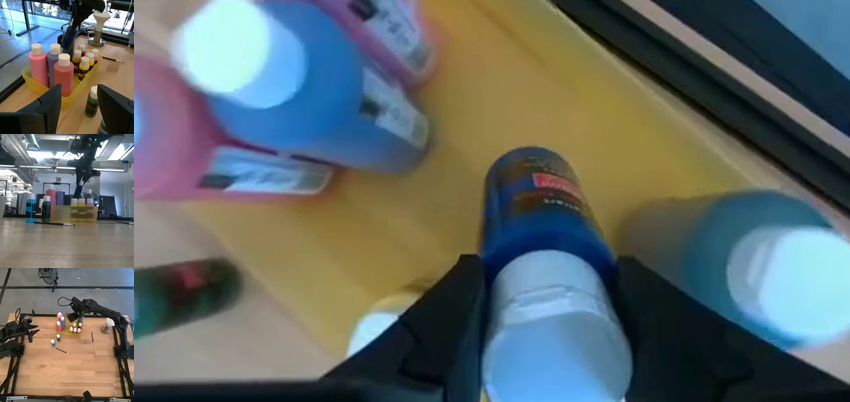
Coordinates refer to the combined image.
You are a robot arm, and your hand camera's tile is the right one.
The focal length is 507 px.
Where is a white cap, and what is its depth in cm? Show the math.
Pixel: (544, 345)
Endpoints: (487, 340), (627, 340)
Size in pixels = 627 − 487 = 140 px
Physical size ≈ 2.3 cm
Depth = focal length × physical size ÷ size in pixels = 507 × 2.3 ÷ 140 = 8.3 cm
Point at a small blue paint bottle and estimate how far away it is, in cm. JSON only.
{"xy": [538, 220], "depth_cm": 10.7}
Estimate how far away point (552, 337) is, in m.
0.083
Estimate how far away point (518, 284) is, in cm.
9.1
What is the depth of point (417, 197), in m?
0.297
